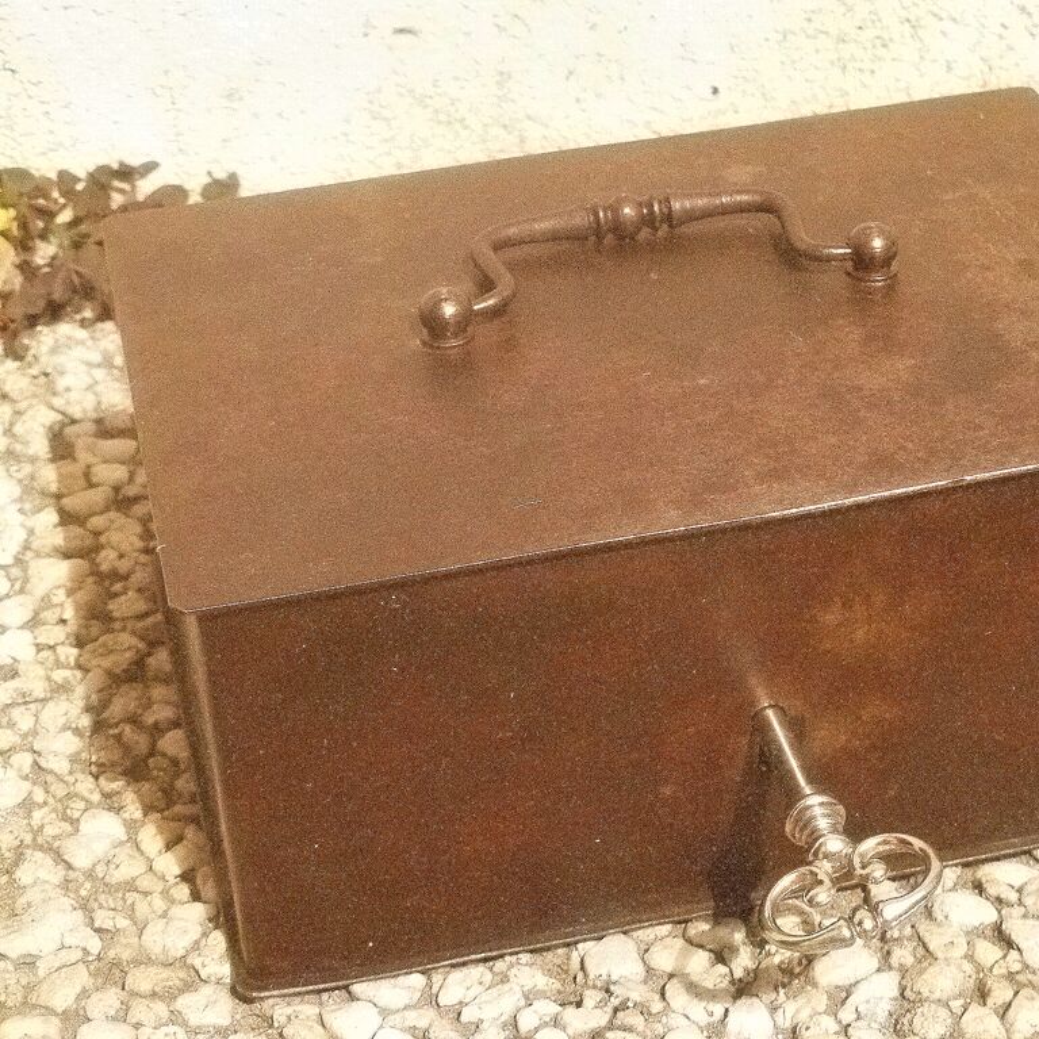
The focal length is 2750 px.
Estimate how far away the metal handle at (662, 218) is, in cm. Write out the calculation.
Endpoints: (416, 309), (896, 242)
Physical span ≈ 12.3 cm
Apparent span = √((896 − 416)² + (309 − 242)²) = 485 px
Depth = focal length × physical span ÷ apparent span = 2750 × 12.3 ÷ 485 = 69.7 cm
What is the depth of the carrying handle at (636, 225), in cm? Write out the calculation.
Endpoints: (417, 305), (894, 237)
Physical span ≈ 12.3 cm
Apparent span = √((894 − 417)² + (305 − 237)²) = 482 px
Depth = focal length × physical span ÷ apparent span = 2750 × 12.3 ÷ 482 = 70.2 cm
